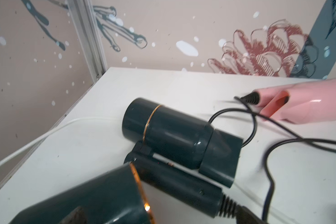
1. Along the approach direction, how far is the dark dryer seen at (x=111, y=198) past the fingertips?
2.3 centimeters.
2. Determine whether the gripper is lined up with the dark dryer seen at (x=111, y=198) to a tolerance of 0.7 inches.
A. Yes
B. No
B.
